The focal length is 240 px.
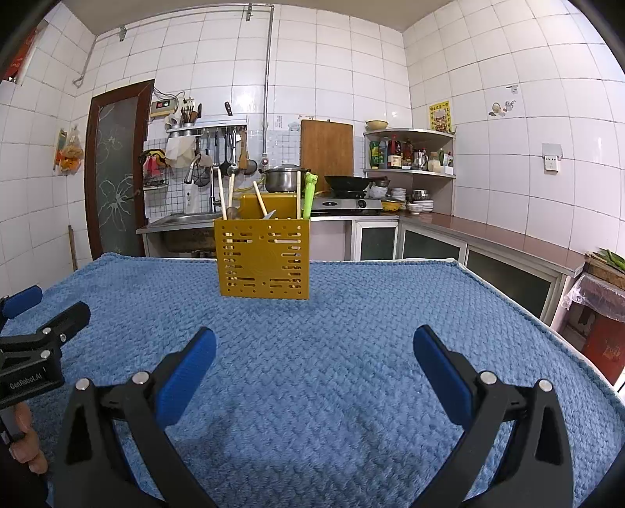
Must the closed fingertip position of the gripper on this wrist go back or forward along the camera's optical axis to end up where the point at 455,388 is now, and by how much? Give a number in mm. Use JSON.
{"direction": "back", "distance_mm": 66}

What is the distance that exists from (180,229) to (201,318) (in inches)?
40.27

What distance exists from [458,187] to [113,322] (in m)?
1.978

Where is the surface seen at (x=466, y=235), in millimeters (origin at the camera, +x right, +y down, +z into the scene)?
(694, -95, 923)

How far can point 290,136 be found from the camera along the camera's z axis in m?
1.638

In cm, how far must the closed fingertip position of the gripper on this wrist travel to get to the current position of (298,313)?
21.8

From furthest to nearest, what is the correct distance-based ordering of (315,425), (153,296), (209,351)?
1. (153,296)
2. (315,425)
3. (209,351)

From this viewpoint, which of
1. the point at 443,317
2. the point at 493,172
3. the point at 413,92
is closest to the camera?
the point at 443,317

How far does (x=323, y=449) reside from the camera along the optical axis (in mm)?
139

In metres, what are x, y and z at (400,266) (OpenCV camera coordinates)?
(0.206, 0.023, 0.537)

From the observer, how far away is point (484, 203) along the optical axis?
130.5 centimetres

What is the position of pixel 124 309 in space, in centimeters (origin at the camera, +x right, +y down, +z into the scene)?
(-31.4, 8.8, 30.3)

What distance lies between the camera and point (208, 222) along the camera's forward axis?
3.679 feet

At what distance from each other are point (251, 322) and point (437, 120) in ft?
6.819

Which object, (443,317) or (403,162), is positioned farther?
(403,162)

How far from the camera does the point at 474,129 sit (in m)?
1.250

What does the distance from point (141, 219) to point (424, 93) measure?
2.584m

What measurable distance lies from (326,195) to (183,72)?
1520mm

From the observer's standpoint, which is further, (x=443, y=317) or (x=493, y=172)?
(x=493, y=172)

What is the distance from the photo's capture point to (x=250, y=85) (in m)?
1.429

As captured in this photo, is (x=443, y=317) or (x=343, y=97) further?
(x=343, y=97)

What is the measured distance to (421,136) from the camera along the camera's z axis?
158.0cm

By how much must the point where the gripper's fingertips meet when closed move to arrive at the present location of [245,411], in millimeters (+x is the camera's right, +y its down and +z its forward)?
(-60, 98, 43)

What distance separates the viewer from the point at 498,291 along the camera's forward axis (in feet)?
1.286

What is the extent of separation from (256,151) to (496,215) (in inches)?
67.99

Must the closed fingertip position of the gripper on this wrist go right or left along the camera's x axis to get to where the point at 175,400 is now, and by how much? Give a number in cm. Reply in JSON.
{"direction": "left", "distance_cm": 4.9}

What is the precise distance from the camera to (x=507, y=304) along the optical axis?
335 millimetres
